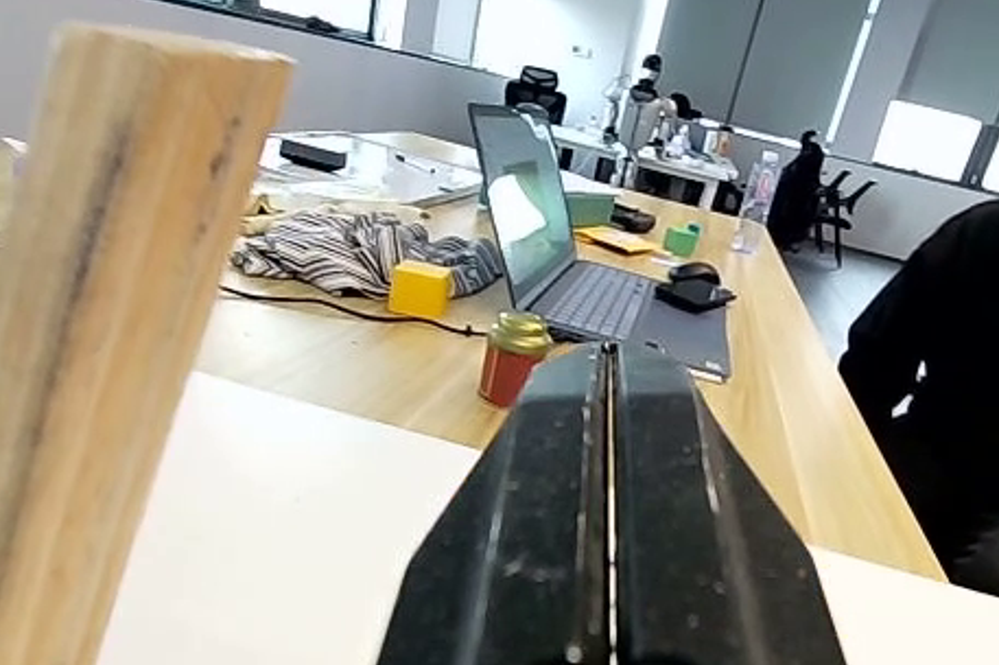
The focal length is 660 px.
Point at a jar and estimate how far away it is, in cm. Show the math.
Pixel: (521, 342)
Edge pixels: (485, 399), (534, 316)
Apparent size = √((534 - 485)² + (399 - 316)²) = 96 px
Actual size ≈ 8.1 cm
Depth = focal length · actual size / apparent size = 660 · 8.1 / 96 = 55.7 cm
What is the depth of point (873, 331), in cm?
107.9
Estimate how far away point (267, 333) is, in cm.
59.3
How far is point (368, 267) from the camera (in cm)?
73.7
